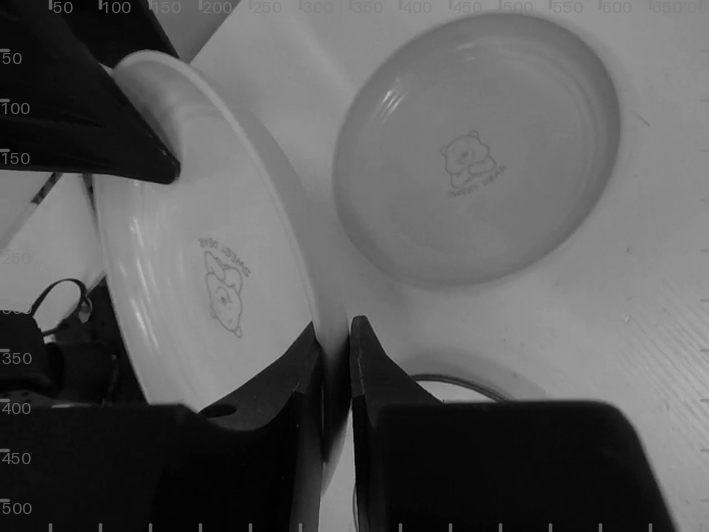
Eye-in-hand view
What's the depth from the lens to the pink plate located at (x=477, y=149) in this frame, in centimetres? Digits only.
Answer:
30.4
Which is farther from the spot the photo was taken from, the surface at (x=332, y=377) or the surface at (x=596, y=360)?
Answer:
surface at (x=596, y=360)
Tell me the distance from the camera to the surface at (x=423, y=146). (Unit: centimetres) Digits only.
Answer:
32.4
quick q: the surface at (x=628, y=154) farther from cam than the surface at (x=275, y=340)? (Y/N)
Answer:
Y.
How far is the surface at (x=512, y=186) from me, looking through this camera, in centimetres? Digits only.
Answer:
28.7
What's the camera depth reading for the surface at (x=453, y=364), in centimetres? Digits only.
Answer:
29.6
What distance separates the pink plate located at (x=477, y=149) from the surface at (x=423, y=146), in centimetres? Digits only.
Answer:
4.0
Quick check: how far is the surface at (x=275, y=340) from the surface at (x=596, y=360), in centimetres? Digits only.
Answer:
19.1
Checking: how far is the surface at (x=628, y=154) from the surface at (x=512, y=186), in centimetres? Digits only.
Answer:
7.0
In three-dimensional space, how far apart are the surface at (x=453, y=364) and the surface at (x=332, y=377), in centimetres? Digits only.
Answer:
20.1
